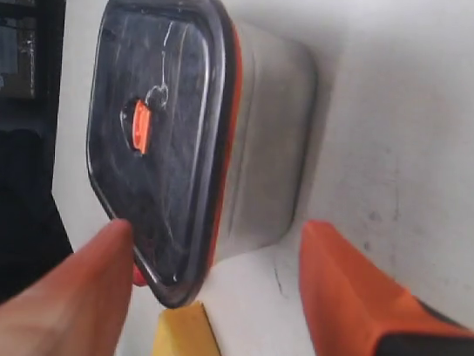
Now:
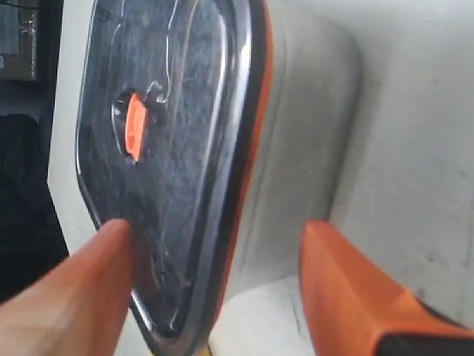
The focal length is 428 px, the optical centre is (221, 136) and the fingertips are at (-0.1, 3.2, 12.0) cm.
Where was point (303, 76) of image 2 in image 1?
[269, 82]
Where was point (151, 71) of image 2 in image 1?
[152, 82]
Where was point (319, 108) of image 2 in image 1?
[284, 107]
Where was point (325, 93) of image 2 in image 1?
[288, 95]
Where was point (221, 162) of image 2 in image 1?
[208, 146]
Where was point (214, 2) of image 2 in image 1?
[199, 29]
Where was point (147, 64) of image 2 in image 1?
[150, 76]
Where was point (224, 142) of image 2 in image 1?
[209, 130]
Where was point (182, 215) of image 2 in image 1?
[181, 189]
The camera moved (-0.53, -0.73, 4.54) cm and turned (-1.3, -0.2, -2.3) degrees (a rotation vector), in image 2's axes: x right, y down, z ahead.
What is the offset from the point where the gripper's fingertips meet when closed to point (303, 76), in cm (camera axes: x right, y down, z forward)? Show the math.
Match in image 1: (269, 82)
Lens distortion: small
Corrected for the turn = (269, 82) rotated by (1.3, 0.2, 2.3) degrees = (273, 74)
Shift in x = 273 − 303 = -30 px
Pixels from centre = 273 − 221 = 52 px
Depth = (focal length × move right − pixels from centre × move ahead) ÷ shift = (428 × (-0.53) − 52 × 4.54) ÷ (-30) = (-226.84 − 236.08) ÷ (-30) = -462.92 ÷ (-30) = 15.4 cm
Right of the camera = (x − centre x) × depth ÷ focal length = (303 − 221) × 15.4 ÷ 428 = 3.0 cm
Down from the camera = (y − centre y) × depth ÷ focal length = (76 − 136) × 15.4 ÷ 428 = -2.2 cm
Offset = (right, down, depth) − fingertips = (3.0, -2.2, 15.4) − (-0.1, 3.2, 12.0) = (3.1, -5.4, 3.4) cm
If I closed now, would that point be between the fingertips? no
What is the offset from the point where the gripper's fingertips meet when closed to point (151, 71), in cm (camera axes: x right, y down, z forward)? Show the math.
Match in image 1: (152, 82)
Lens distortion: small
Corrected for the turn = (152, 82) rotated by (1.3, 0.2, 2.3) degrees = (156, 69)
Shift in x = 156 − 151 = 5 px, too small to triangulate
Depth by eye ≈ 18.0 cm
Right of the camera = (x − centre x) × depth ÷ focal length = (151 − 221) × 18.0 ÷ 428 = -2.9 cm
Down from the camera = (y − centre y) × depth ÷ focal length = (71 − 136) × 18.0 ÷ 428 = -2.7 cm
Offset = (right, down, depth) − fingertips = (-2.9, -2.7, 18.0) − (-0.1, 3.2, 12.0) = (-2.8, -5.9, 6.0) cm
If I closed now, would that point be between the fingertips? no
